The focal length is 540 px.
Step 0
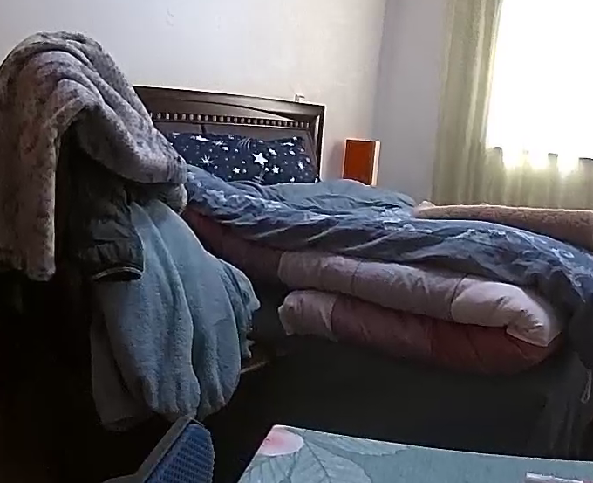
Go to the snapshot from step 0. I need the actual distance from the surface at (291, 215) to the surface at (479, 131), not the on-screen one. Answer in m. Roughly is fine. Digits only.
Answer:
2.6
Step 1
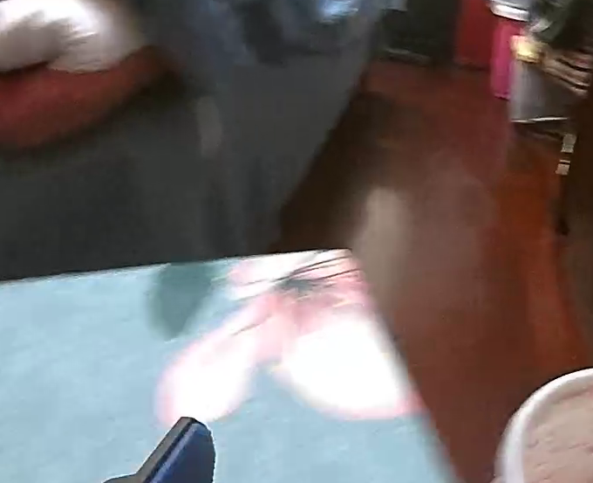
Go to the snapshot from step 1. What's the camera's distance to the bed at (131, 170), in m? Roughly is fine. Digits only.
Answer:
0.5
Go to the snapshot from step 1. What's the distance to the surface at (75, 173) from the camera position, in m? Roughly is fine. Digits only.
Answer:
0.6
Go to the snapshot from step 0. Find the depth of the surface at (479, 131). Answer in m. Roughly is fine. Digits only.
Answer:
3.4
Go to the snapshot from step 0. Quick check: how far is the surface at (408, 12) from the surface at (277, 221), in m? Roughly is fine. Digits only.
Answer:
3.1
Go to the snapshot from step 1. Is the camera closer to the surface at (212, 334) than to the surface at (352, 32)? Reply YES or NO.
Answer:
YES
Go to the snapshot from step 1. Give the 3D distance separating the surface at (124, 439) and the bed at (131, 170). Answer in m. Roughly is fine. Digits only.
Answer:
0.3
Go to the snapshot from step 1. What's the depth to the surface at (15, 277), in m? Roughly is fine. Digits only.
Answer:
0.6
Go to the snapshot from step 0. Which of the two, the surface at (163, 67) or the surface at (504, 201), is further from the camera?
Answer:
surface at (504, 201)
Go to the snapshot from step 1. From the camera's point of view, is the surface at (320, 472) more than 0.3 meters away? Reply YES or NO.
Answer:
NO
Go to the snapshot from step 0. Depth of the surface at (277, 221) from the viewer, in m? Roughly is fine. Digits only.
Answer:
1.2
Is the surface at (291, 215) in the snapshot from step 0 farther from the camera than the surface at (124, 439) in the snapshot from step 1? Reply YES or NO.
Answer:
YES
